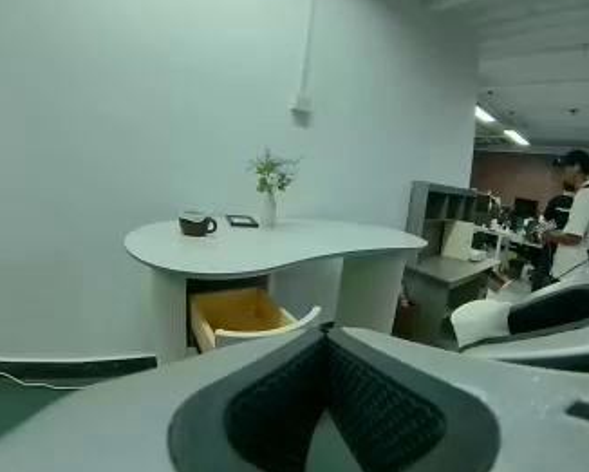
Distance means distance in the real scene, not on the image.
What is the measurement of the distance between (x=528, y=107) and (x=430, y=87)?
320.9 centimetres

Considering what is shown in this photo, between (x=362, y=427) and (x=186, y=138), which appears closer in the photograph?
(x=362, y=427)

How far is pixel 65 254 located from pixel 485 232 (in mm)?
4524

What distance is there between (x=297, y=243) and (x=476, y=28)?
9.081 feet

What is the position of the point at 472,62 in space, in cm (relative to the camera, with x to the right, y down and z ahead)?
(168.9, -162.3, 195.5)

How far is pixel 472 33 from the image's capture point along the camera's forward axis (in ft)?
6.178

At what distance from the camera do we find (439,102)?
1.802 m

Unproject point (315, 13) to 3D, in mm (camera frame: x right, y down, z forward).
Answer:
(89, -1143, 1130)

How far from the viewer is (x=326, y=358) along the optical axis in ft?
0.343

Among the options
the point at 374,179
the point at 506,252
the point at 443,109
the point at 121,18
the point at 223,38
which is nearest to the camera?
the point at 121,18

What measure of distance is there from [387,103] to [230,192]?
3.699ft

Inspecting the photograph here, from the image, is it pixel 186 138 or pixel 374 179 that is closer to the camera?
pixel 186 138

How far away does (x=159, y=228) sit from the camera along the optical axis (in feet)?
2.900

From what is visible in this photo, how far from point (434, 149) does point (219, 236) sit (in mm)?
1781

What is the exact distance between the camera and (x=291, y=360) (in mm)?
88

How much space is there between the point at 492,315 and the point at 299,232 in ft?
3.097

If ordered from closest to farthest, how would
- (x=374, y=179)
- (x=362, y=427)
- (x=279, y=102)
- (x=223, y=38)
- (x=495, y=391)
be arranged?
(x=495, y=391)
(x=362, y=427)
(x=223, y=38)
(x=279, y=102)
(x=374, y=179)

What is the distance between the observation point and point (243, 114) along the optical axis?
1.120m

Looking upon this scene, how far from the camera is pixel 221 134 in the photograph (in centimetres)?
110.0

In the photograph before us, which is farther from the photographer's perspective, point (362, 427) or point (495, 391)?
point (362, 427)

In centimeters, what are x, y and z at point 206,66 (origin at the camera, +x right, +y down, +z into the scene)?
(-37.9, -69.7, 98.5)

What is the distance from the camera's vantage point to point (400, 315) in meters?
1.683

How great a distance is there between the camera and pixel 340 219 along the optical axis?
1.537 meters
